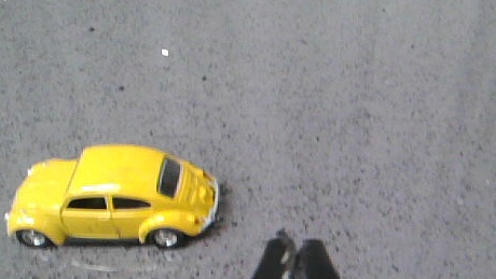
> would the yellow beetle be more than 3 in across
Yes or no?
No.
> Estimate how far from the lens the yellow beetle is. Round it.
Around 10 in.
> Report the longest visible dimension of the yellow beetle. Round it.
Around 4 in.
